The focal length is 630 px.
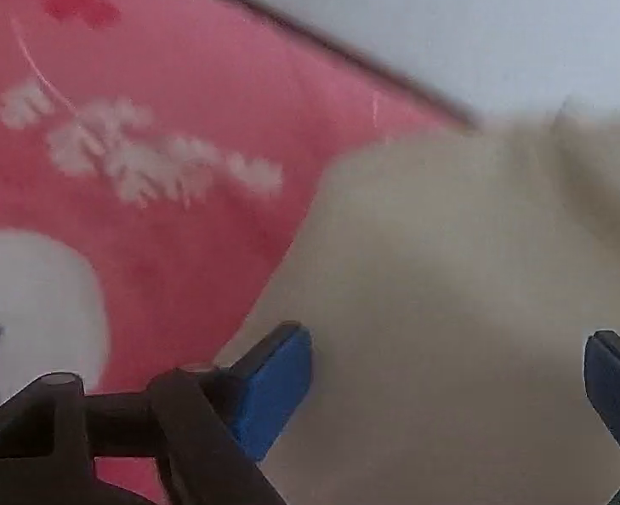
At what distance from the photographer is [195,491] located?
75 millimetres

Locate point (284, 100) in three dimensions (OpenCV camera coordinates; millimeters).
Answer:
(-19, -104, 434)

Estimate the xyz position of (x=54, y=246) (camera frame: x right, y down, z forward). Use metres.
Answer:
(-0.135, -0.001, 0.315)

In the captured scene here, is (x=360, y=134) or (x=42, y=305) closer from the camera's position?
(x=42, y=305)

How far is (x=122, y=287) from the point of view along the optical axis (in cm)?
30.6

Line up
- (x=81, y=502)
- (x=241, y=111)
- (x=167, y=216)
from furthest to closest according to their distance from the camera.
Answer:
(x=241, y=111), (x=167, y=216), (x=81, y=502)

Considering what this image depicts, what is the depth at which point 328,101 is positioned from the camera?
0.445 m

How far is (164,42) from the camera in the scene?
458 millimetres

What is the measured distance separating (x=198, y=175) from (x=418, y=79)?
1004 millimetres

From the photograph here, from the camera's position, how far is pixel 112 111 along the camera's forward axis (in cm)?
39.1

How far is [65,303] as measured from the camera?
0.963 ft

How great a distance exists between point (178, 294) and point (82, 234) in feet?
0.210

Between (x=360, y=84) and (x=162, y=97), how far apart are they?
0.502 ft

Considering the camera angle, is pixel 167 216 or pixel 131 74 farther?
pixel 131 74

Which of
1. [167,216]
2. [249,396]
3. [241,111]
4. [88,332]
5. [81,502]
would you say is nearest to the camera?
[81,502]

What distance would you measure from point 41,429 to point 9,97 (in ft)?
1.177

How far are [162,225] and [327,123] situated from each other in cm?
14.6

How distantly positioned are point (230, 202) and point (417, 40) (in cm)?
98.8

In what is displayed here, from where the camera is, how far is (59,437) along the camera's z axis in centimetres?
8.6

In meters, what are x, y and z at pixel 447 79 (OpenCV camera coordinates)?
(0.273, -0.349, 1.232)

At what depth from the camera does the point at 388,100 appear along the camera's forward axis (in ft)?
1.529

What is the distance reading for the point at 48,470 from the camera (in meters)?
0.078

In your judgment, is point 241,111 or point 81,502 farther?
point 241,111
